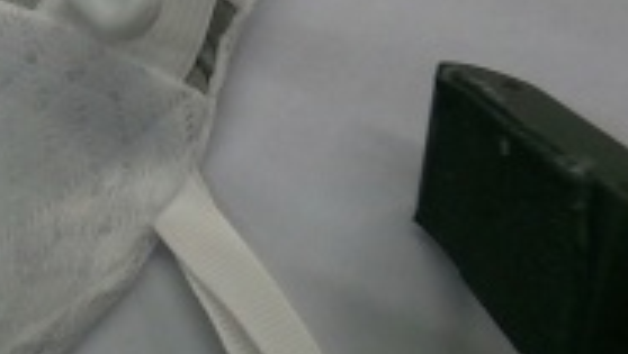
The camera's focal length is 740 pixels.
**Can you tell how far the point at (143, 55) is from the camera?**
4 inches

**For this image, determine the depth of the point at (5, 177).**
4 inches

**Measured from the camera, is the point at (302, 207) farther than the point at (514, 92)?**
yep

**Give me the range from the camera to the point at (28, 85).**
4 inches

